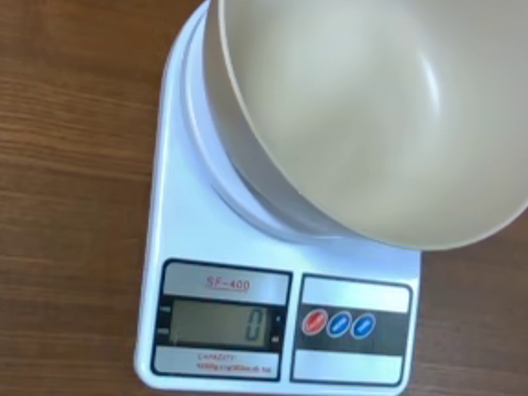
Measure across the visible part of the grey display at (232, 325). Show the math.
True size ≈ 4.9 cm
Opposite edges: (172, 321), (269, 329)
Size in the image = √((269 − 172)² + (329 − 321)²) = 97 px
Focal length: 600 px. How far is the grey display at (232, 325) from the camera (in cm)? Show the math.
Depth = focal length × true size ÷ size in the image = 600 × 4.9 ÷ 97 = 30.3 cm
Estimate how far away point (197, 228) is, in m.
0.285
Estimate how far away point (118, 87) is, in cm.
30.6
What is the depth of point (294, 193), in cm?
21.5
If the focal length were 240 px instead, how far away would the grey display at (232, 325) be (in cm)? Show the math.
Depth = focal length × true size ÷ size in the image = 240 × 4.9 ÷ 97 = 12.1 cm
